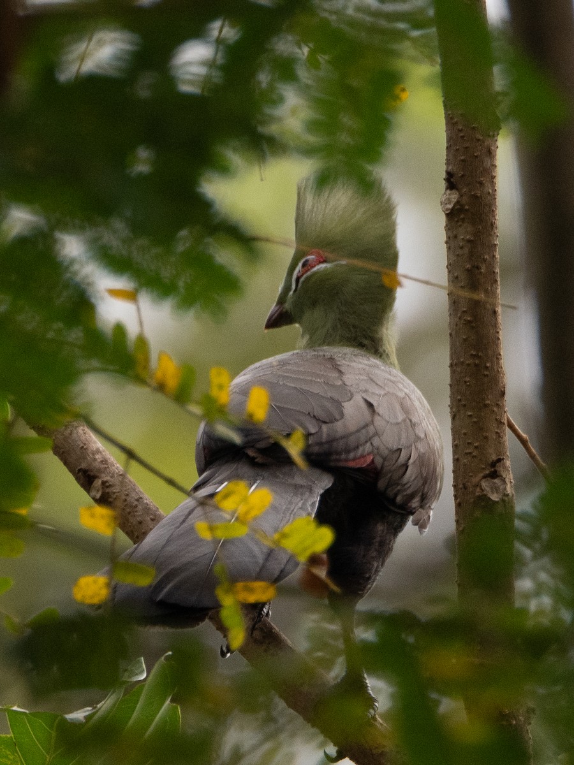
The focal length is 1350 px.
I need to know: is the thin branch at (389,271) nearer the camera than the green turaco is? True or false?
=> true
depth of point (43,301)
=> Roughly 46.4cm.
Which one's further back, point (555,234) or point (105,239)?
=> I'd go with point (555,234).
